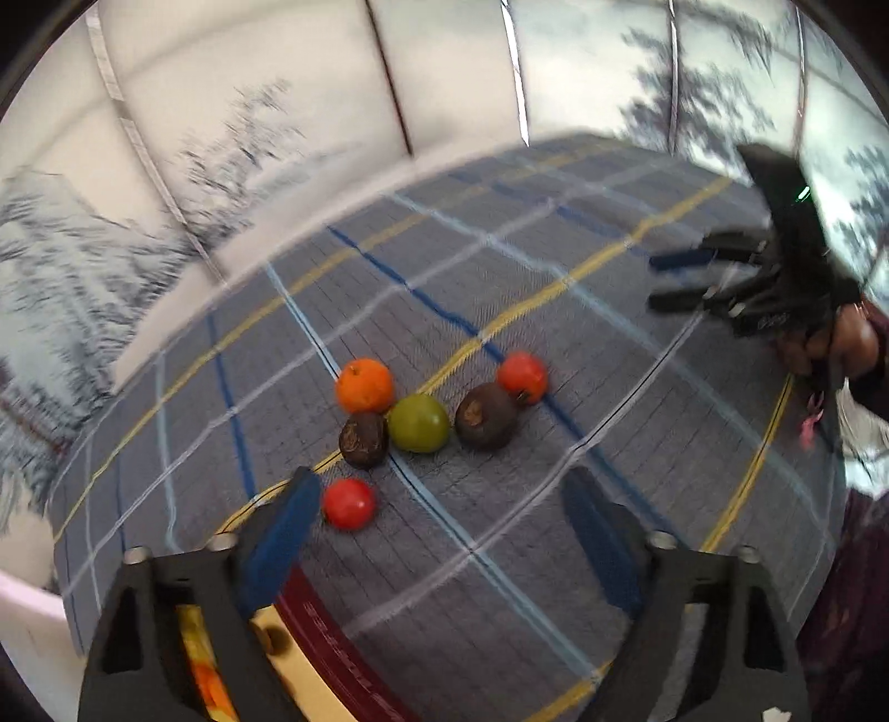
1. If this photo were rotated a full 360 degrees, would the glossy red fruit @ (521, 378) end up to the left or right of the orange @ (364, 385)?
Right.
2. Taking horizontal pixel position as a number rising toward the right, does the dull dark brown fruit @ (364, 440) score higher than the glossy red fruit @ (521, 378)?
No.
